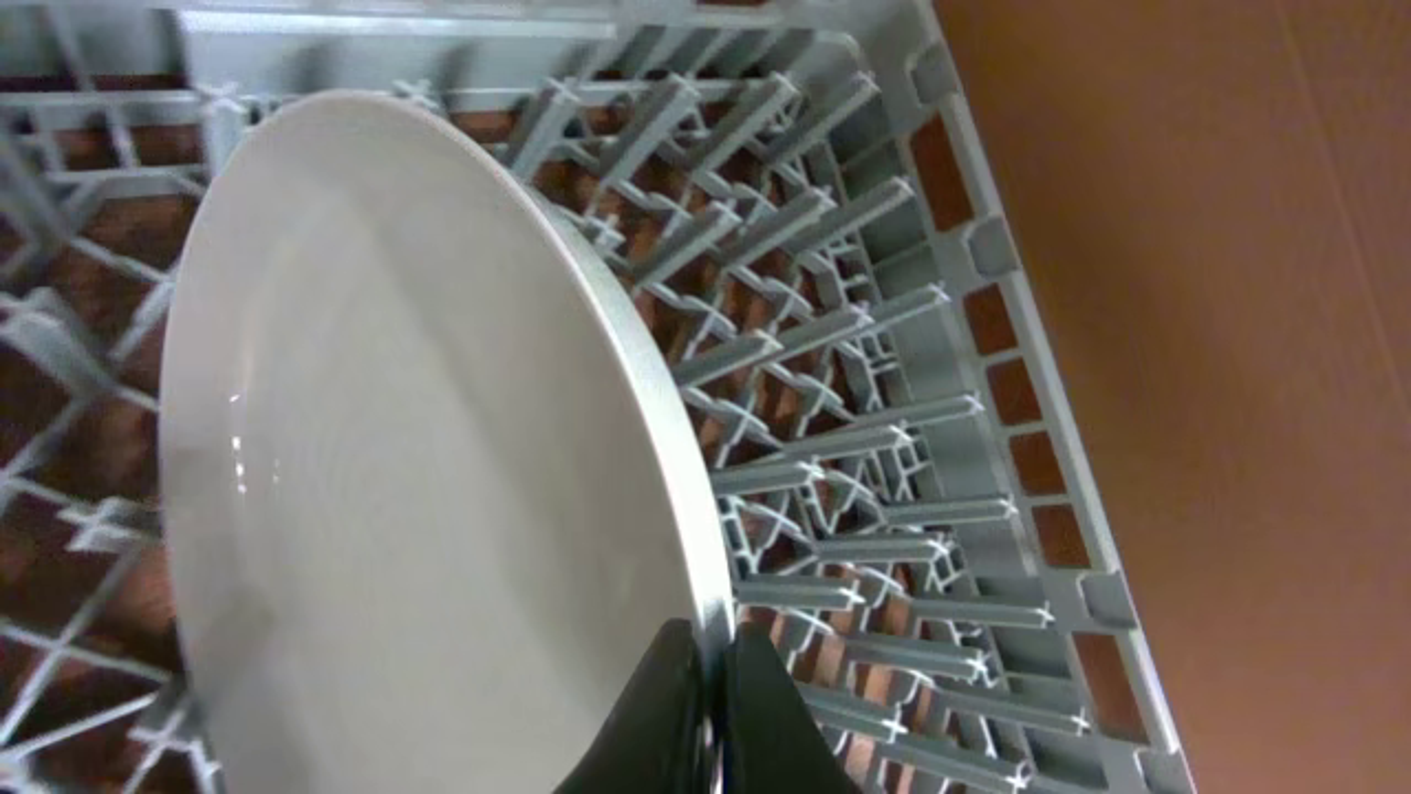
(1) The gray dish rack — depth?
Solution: 32.8 cm.
